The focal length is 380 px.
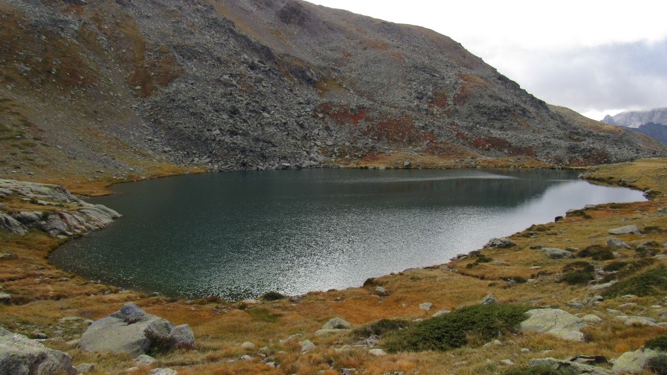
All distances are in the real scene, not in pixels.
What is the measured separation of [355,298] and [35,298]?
92.5ft

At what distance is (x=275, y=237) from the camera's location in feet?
191

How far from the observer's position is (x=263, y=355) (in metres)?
19.7

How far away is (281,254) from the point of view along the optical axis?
165ft

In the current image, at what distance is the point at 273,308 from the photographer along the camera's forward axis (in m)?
33.7

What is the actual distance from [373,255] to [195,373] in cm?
3723

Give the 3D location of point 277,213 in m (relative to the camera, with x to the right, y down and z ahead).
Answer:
(-11.00, 5.15, 74.25)

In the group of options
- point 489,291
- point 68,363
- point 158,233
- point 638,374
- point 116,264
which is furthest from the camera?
point 158,233

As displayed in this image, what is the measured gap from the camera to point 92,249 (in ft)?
168

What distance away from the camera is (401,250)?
176 feet

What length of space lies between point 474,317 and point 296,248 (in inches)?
1396

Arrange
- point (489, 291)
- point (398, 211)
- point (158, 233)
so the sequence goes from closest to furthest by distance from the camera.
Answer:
point (489, 291) < point (158, 233) < point (398, 211)

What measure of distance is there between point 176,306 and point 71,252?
26.9m

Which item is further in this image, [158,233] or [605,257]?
[158,233]

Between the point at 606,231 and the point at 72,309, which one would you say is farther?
the point at 606,231

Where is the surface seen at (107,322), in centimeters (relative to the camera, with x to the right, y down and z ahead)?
(-1312, 784, 2184)

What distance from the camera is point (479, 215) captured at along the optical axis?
75.2 metres

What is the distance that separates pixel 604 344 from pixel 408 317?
1454 cm

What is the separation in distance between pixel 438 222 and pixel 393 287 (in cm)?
3214

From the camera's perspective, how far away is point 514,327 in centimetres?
1778

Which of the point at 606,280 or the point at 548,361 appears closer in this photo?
the point at 548,361

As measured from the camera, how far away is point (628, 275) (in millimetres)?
25750

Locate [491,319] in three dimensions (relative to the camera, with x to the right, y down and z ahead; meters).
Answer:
(7.98, 6.68, 18.98)
